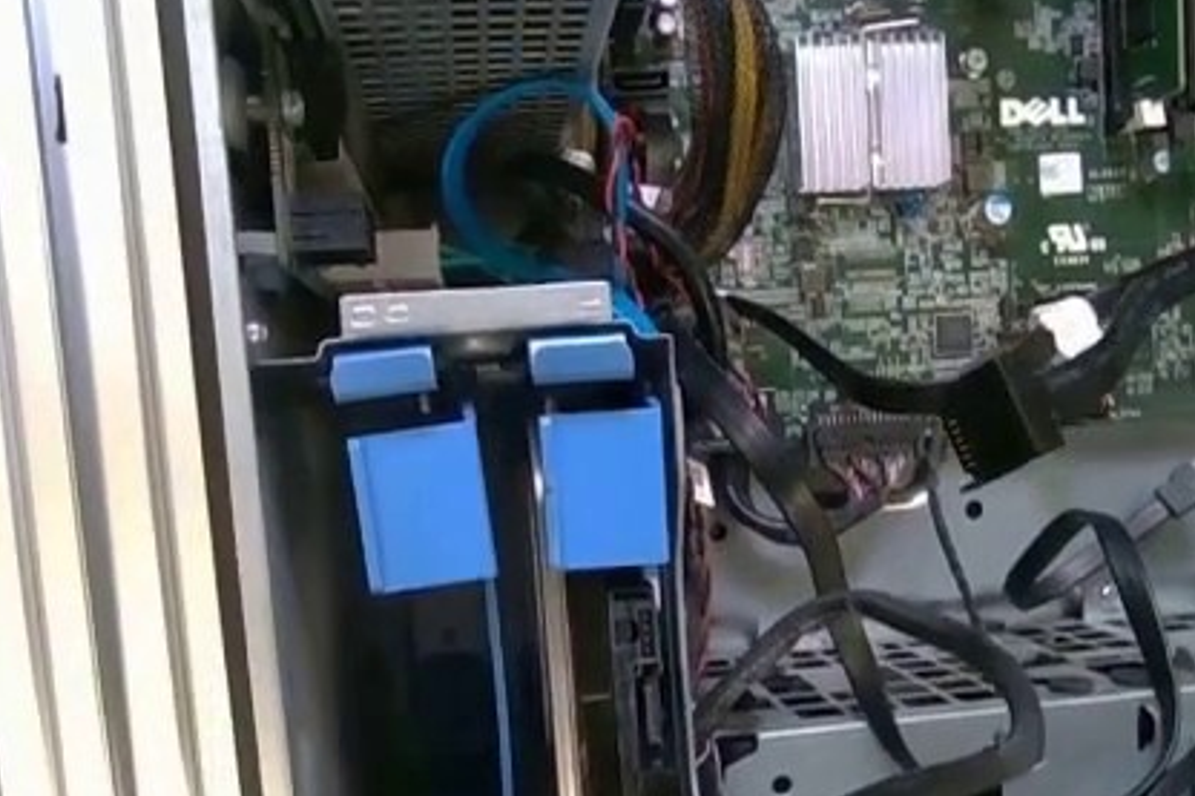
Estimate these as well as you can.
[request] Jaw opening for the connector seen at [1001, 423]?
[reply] From the image, the width of the connector seen at [1001, 423] is estimated at 0.5 in.
